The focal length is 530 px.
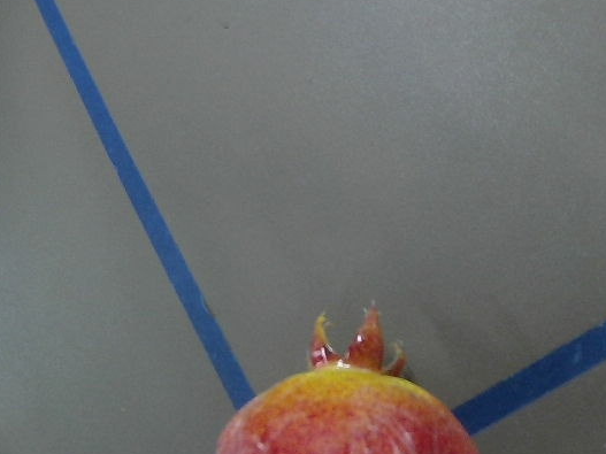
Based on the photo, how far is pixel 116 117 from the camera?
0.245 m

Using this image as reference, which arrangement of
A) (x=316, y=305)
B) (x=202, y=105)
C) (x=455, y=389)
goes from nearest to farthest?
1. (x=455, y=389)
2. (x=316, y=305)
3. (x=202, y=105)

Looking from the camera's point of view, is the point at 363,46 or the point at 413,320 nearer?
the point at 413,320

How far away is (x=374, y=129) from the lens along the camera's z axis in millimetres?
201

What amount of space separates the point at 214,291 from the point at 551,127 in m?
0.138

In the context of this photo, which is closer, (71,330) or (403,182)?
(403,182)

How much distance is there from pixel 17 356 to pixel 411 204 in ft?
0.618

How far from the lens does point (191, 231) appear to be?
22.2cm

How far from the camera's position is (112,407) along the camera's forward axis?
0.221m

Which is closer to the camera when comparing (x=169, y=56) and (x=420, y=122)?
(x=420, y=122)

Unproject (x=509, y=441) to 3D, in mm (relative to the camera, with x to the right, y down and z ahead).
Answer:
(65, 68, 168)

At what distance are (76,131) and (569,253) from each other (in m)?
0.217

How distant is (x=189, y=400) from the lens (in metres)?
0.209

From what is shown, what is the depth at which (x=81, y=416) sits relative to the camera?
0.739 feet

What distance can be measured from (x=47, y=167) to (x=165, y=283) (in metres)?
0.089

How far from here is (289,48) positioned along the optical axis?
0.720 ft

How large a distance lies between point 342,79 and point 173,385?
139 mm

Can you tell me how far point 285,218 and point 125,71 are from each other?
11.0 cm

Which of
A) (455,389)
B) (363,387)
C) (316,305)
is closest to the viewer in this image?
(363,387)

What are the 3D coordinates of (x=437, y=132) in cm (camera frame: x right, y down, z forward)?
(4.9, -3.4, 19.3)

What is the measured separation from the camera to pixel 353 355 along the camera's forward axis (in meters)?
0.184

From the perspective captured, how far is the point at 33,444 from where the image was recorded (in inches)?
9.10

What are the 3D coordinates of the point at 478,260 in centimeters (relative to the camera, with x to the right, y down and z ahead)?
(6.0, 1.1, 18.1)
